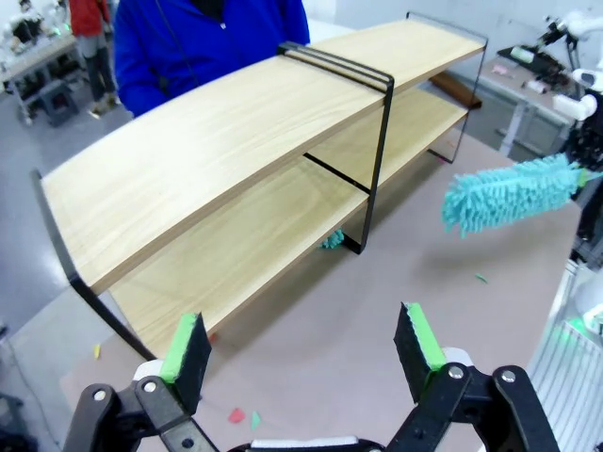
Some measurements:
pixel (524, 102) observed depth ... 147.3 cm.
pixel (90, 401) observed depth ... 7.9 cm.
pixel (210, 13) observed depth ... 62.1 cm.
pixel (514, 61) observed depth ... 163.0 cm.
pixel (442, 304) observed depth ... 58.8 cm.
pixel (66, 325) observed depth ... 145.0 cm.
